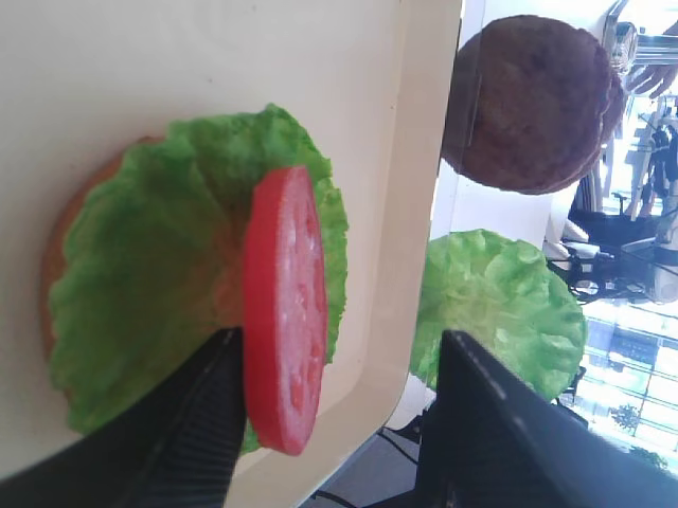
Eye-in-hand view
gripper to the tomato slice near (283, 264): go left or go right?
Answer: left
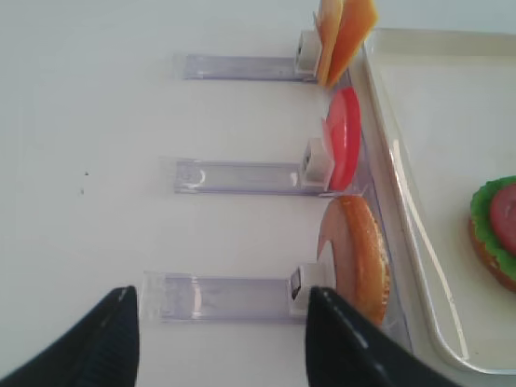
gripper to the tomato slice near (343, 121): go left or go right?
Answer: right
